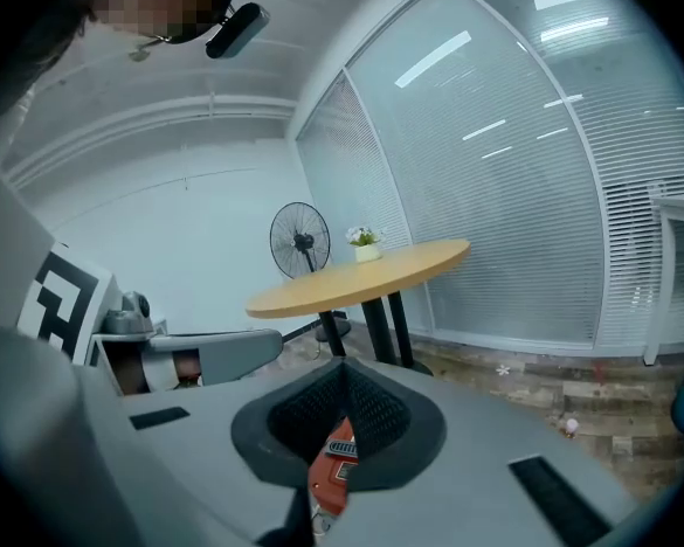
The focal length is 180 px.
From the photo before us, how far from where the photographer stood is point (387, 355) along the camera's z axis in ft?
2.022

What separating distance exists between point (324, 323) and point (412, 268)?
676mm

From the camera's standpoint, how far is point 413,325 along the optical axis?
1428 mm

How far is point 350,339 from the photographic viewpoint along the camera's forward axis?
1.709m

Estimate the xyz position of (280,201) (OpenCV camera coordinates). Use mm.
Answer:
(-762, -881, 2008)

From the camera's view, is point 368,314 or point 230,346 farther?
point 368,314

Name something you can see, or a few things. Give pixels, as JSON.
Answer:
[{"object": "red vacuum", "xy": [330, 471]}]

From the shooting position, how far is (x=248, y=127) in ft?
5.877

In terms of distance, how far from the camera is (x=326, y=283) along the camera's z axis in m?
0.564

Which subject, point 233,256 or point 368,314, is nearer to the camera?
point 368,314

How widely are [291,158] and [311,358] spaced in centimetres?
245.8

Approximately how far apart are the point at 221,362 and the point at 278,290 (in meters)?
0.714

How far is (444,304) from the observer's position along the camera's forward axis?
1.133m

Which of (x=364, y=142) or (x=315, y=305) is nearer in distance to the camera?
(x=315, y=305)

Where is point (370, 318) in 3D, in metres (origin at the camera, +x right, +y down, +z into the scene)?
(0.098, 0.158, 0.603)

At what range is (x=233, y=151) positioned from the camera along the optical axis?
169.9 cm

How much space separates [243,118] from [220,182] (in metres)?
1.099

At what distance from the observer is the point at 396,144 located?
39.62 inches
